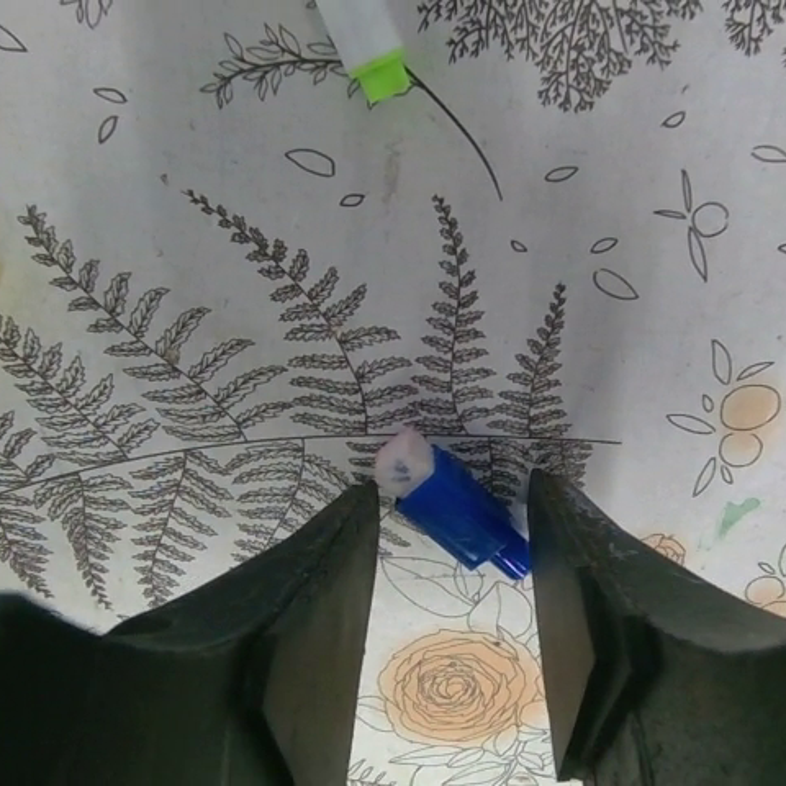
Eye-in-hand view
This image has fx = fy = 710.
Straight-line range from the fingertips to the blue cap near x=457, y=511: 6 mm.
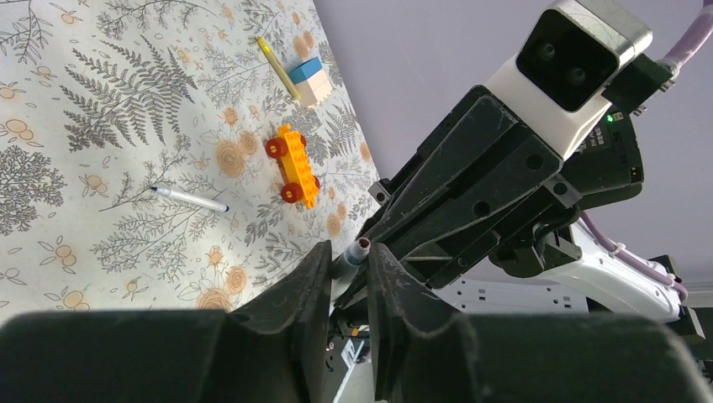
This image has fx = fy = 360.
Straight-line range from the fingertips to the orange toy brick: 362 mm.
